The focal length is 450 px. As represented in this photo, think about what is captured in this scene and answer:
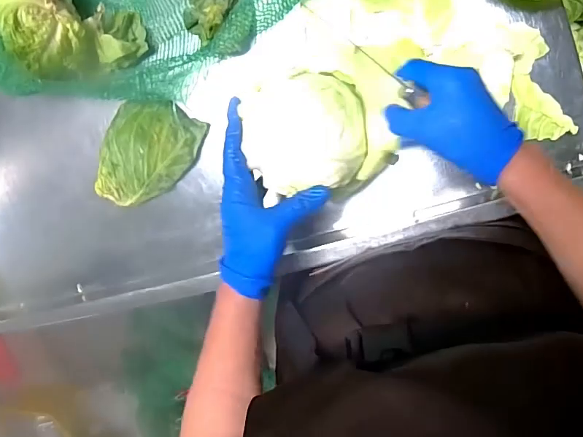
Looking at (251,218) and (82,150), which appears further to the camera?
(82,150)

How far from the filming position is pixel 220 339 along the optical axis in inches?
15.42

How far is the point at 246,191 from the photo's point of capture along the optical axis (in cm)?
39.5

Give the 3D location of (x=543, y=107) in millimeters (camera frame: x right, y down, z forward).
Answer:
(266, -120, 416)

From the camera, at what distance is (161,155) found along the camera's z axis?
495 mm

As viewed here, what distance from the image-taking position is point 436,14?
41.9 centimetres

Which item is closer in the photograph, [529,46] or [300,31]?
[529,46]

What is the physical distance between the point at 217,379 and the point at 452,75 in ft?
1.067

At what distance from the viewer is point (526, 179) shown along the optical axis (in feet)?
1.050

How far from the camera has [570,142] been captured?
42.2 centimetres

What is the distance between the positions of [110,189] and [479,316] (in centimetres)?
42.9

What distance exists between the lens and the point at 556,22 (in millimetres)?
391

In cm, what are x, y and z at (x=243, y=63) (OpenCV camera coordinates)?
(-5.9, -17.6, 49.5)

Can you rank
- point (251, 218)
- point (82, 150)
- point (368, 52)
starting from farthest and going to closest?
point (82, 150), point (368, 52), point (251, 218)

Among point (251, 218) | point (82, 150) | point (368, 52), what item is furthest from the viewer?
point (82, 150)

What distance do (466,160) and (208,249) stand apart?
1.116ft

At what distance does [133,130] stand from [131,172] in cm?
4.8

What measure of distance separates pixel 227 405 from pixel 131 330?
3.878 feet

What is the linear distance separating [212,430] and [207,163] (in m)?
0.302

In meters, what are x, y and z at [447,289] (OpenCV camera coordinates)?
(0.124, 0.058, 0.345)

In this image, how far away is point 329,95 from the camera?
362 millimetres

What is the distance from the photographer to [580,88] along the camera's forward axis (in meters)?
0.406
